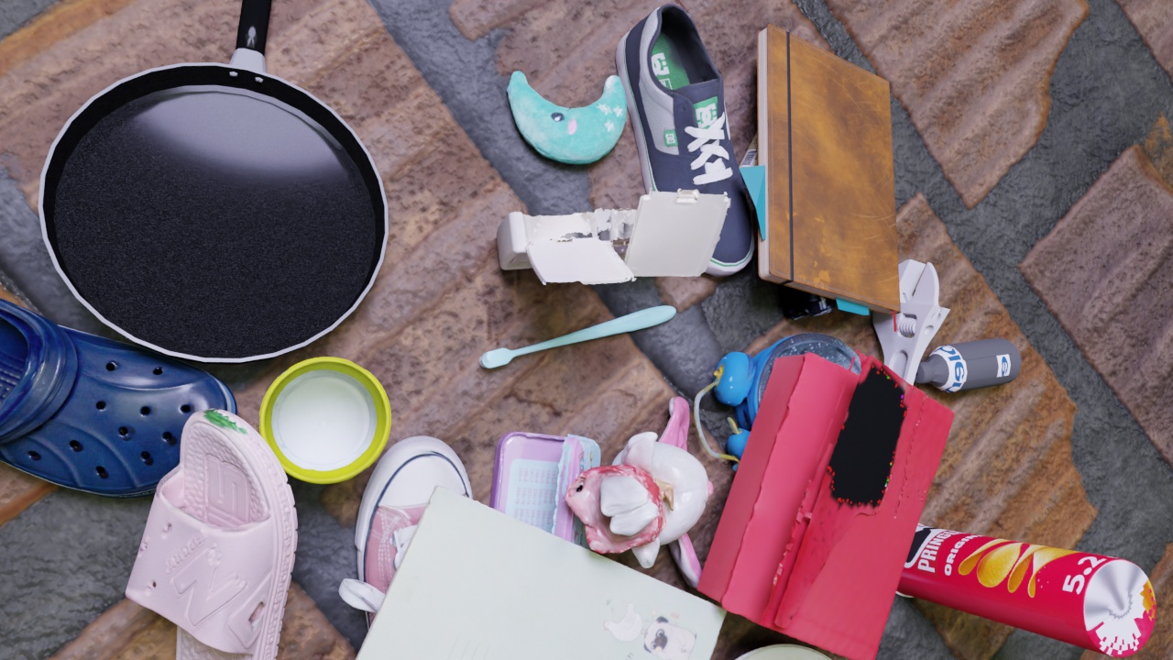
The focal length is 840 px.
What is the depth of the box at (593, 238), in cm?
62.5
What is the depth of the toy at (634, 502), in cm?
64.2
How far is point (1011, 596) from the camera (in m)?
0.65
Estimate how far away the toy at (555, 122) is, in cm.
71.5
